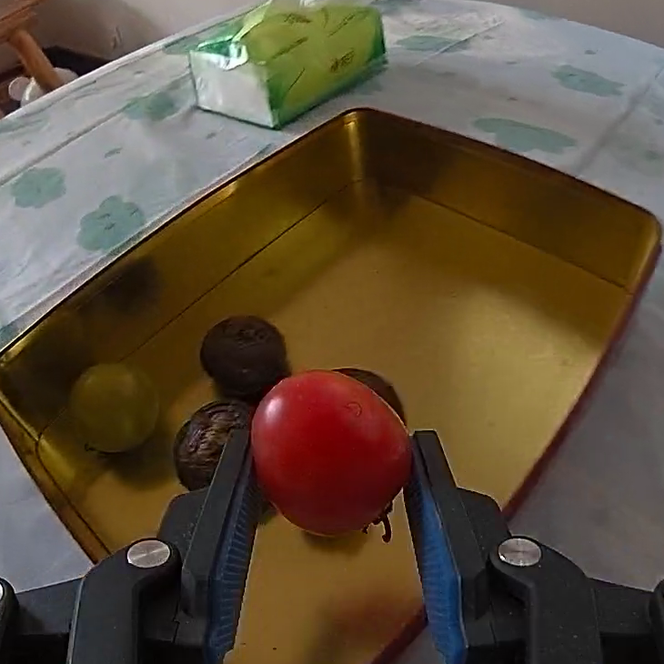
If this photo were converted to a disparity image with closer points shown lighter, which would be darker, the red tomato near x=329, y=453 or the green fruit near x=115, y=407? the green fruit
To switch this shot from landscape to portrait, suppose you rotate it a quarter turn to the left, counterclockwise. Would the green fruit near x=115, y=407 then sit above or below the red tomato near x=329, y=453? below
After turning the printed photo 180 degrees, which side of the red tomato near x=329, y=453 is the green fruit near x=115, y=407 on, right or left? right
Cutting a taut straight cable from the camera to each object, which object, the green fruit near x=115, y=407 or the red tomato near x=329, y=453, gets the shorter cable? the red tomato
